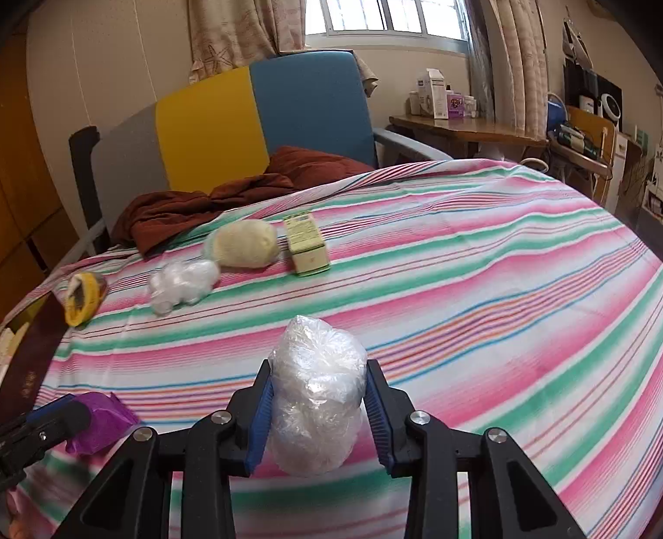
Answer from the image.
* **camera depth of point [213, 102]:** 74 centimeters
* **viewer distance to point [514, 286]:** 19 centimeters
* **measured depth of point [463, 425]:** 11 centimeters
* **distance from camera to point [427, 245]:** 25 centimeters
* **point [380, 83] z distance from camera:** 103 centimeters
